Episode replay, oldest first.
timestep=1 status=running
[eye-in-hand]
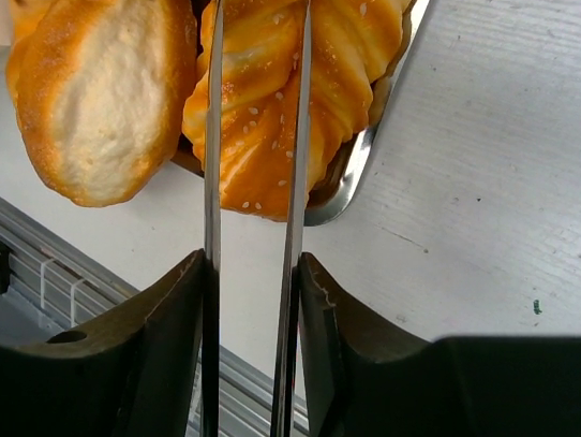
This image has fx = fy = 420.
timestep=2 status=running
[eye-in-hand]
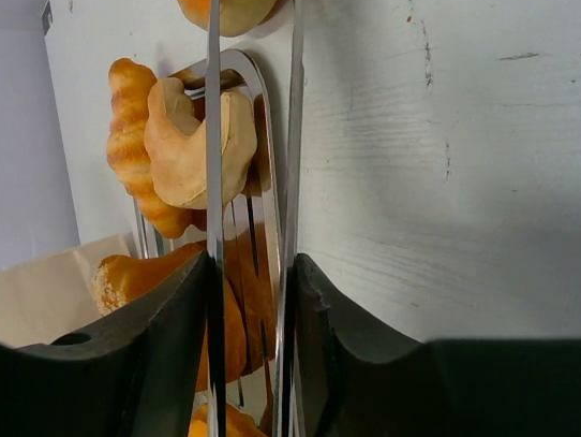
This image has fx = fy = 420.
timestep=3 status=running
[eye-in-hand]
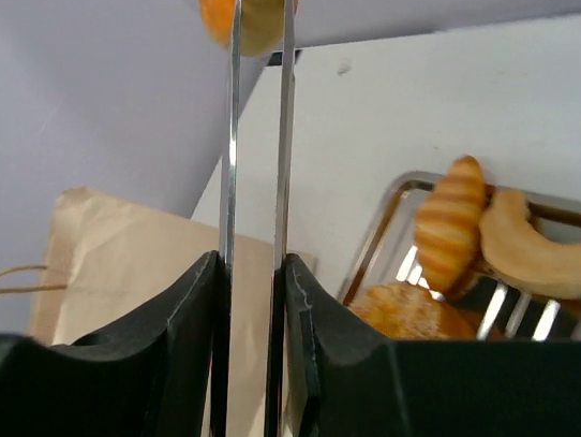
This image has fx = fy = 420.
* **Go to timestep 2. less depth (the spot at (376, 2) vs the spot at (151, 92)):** The spot at (376, 2)
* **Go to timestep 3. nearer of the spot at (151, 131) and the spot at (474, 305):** The spot at (474, 305)
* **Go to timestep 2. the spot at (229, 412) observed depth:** 0.266m
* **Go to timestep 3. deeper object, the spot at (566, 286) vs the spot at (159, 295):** The spot at (566, 286)
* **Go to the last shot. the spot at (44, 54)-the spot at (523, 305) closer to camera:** The spot at (523, 305)
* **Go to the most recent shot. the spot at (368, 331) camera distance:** 0.083m
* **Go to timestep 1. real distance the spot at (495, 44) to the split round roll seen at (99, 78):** 0.195m
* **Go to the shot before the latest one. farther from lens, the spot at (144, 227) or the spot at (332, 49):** The spot at (144, 227)
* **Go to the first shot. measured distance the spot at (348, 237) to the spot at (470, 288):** 0.074m
